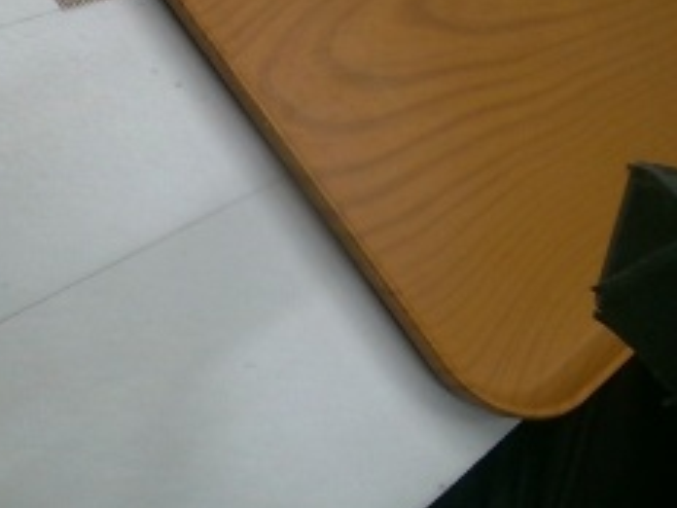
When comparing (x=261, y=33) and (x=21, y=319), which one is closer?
(x=21, y=319)

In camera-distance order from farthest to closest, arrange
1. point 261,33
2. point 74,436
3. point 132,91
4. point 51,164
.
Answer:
point 261,33 → point 132,91 → point 51,164 → point 74,436

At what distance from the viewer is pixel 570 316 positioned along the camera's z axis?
231 mm

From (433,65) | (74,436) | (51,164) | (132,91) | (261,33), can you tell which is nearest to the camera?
(74,436)

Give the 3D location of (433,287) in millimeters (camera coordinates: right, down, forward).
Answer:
(30, 11, 214)

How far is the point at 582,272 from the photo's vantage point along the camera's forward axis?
242 mm

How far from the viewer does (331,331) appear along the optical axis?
19.7cm

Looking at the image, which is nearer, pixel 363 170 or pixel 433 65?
pixel 363 170

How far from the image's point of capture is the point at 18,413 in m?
0.152

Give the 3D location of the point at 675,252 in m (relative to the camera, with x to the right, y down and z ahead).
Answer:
(0.039, 0.000, 0.080)

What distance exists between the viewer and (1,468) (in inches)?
5.75

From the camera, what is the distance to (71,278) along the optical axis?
17.1cm

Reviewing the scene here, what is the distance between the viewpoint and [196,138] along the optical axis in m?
0.207

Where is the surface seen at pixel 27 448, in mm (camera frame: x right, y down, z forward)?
(-78, 49, 150)

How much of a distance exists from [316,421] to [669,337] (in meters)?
0.117

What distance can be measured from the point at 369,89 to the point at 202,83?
0.063 metres

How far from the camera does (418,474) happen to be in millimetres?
189

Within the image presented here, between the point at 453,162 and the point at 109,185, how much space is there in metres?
0.124

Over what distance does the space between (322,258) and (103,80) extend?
9.4cm

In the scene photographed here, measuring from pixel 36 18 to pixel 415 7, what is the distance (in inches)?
5.92

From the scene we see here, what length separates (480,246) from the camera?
228 millimetres

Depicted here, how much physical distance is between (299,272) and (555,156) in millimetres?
122

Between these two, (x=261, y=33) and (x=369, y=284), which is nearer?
(x=369, y=284)
